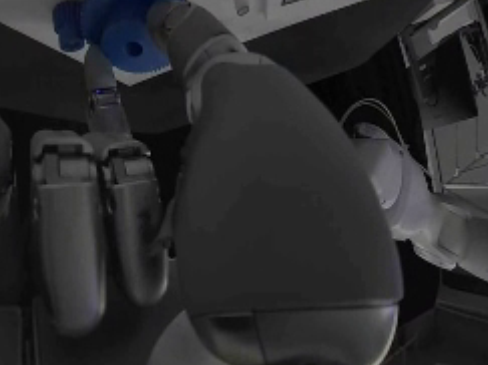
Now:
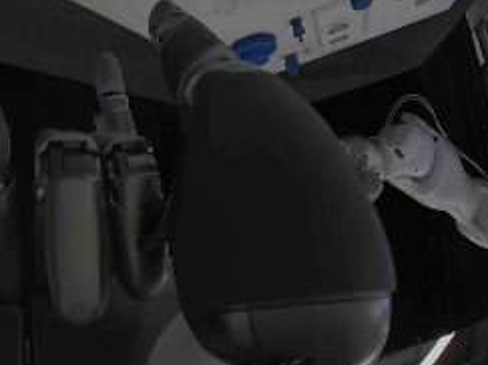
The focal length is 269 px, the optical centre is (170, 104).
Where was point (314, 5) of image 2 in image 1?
out of view
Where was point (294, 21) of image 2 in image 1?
out of view
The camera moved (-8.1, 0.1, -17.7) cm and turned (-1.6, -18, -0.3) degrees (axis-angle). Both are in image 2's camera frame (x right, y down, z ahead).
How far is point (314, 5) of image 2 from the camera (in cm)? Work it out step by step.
Match in image 1: out of view, so can't triangulate
Estimated depth: about 25.9 cm
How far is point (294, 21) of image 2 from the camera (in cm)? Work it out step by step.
Match in image 1: out of view, so can't triangulate
Estimated depth: about 28.3 cm
